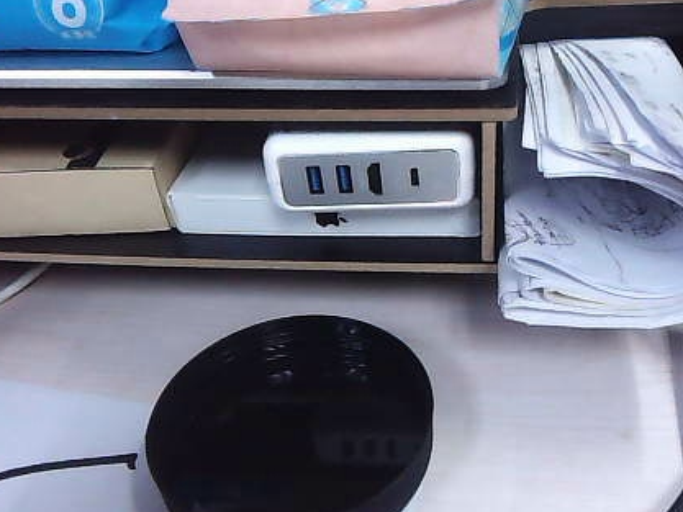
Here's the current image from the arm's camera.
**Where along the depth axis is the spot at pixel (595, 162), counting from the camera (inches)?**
approx. 9 in

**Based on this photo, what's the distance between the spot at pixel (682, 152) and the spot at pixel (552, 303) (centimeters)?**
approx. 7 cm

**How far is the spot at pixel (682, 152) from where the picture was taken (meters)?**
approx. 0.21 m

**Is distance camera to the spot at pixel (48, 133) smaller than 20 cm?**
nope

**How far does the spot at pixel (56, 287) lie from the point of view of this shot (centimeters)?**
approx. 38 cm

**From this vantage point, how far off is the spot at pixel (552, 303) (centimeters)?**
approx. 25 cm

